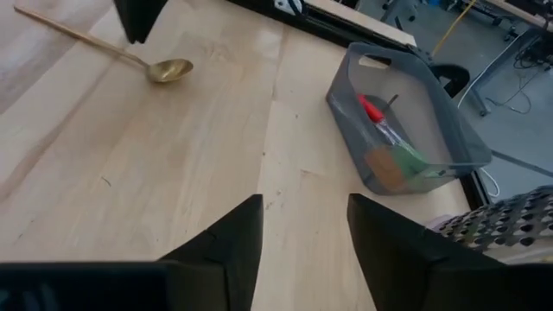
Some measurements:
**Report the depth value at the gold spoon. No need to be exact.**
Roughly 0.32 m

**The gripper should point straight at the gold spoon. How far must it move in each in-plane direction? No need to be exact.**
0.14 m to the left, 0.04 m up

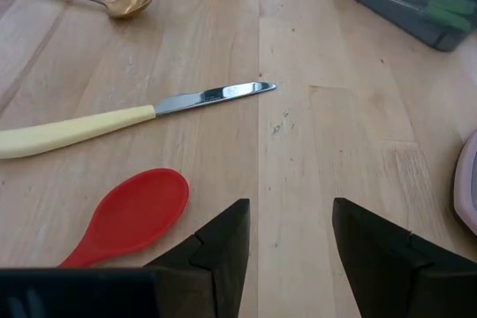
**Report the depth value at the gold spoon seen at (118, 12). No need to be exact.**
Roughly 0.27 m

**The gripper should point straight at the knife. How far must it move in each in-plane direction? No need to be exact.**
0.17 m to the left, 0.00 m up

